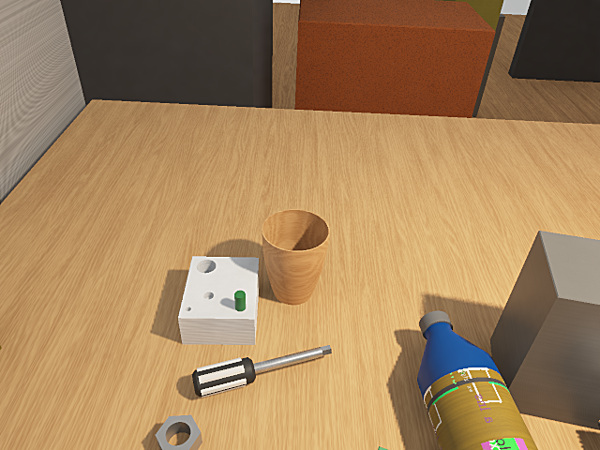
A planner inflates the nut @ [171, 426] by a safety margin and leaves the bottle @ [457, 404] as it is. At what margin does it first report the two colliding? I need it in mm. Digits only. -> 191
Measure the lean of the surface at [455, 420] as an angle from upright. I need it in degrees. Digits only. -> 39
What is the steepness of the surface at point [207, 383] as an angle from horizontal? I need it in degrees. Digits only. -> 53
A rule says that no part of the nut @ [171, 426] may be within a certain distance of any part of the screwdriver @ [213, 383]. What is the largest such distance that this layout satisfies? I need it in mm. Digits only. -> 22
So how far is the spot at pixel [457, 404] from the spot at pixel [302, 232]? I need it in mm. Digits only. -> 243
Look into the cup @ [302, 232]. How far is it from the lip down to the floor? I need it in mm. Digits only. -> 83
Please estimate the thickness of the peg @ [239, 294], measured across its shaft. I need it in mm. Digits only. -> 11
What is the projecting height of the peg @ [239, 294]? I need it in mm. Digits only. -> 19
